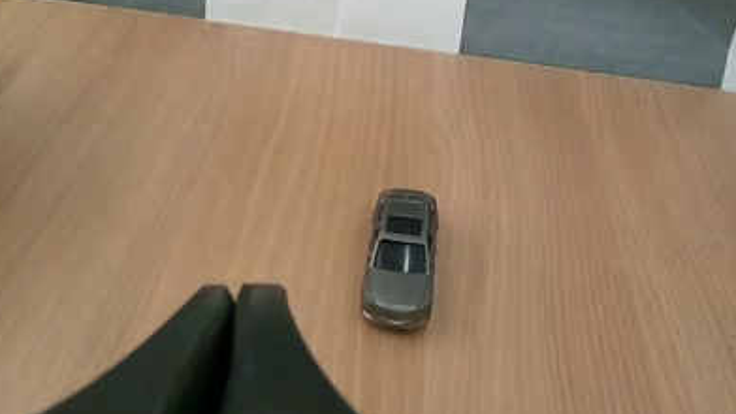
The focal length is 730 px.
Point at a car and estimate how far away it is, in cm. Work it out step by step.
Pixel: (400, 277)
Opposite edges: (369, 256), (435, 261)
Apparent span = √((435 - 369)² + (261 - 256)²) = 66 px
Actual span ≈ 2.5 cm
Depth = focal length · actual span / apparent span = 730 · 2.5 / 66 = 27.7 cm
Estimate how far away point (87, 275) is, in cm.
28.2
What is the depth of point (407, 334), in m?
0.27
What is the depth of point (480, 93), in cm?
40.9
